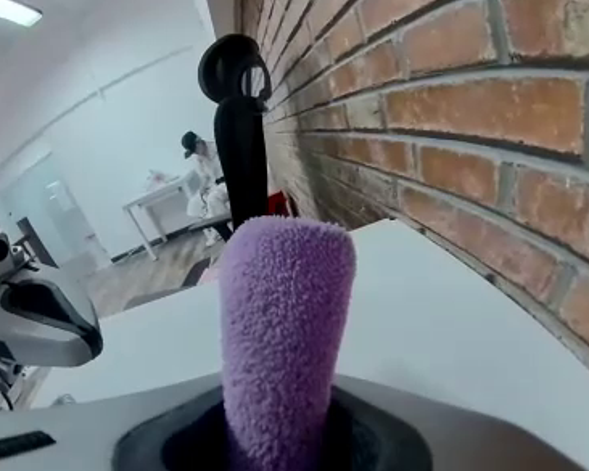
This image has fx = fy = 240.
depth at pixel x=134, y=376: 8.5in
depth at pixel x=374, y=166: 15.1in
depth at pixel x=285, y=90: 29.2in
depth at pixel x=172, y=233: 116.5in
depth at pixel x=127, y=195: 104.0in
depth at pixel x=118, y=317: 13.4in
